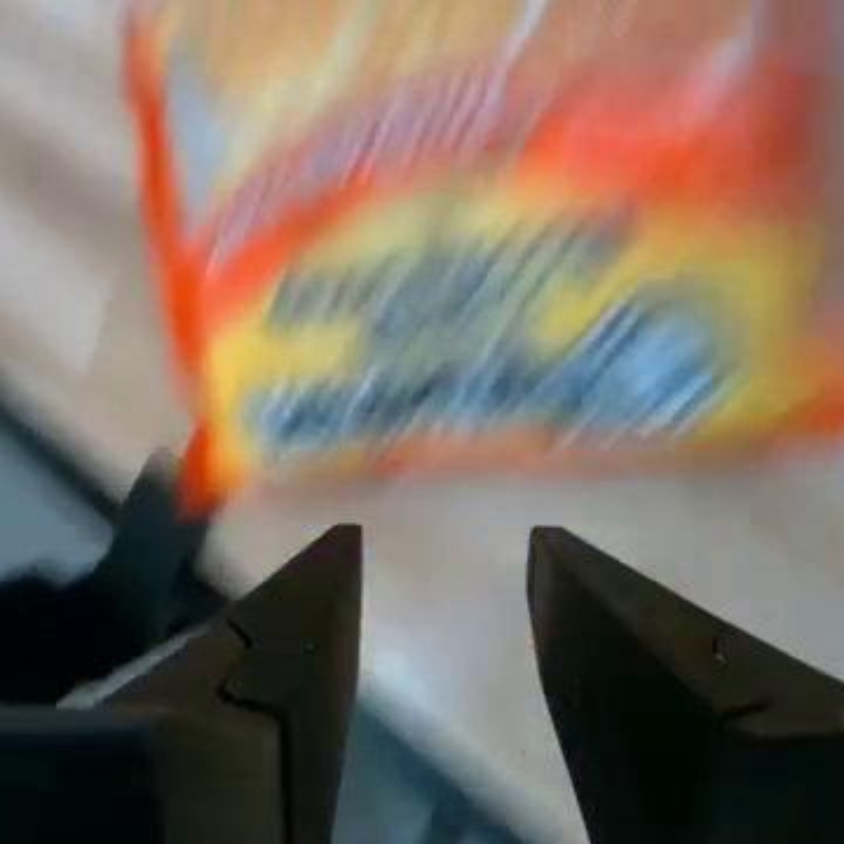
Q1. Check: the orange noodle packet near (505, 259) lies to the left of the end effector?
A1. nope

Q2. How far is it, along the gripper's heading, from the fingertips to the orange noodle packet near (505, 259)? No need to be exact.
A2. approx. 0.05 m

